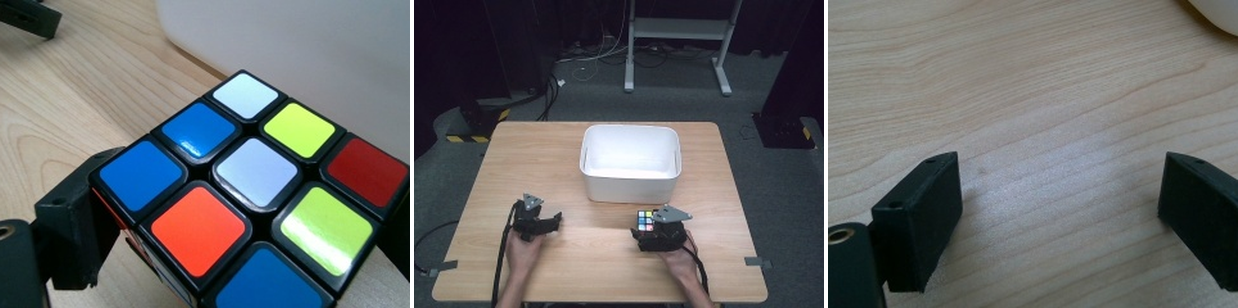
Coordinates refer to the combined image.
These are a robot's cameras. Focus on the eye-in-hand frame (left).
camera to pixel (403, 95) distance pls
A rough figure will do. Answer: ~11 cm.
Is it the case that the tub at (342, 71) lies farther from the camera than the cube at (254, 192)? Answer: Yes.
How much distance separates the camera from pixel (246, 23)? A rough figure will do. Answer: ~14 cm.
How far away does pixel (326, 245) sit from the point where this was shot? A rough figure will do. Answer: ~6 cm.
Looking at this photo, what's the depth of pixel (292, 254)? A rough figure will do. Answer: ~6 cm.
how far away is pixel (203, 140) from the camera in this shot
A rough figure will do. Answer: ~8 cm.
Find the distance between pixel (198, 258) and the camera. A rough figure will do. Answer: ~6 cm.
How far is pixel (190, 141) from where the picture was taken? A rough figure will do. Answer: ~8 cm.
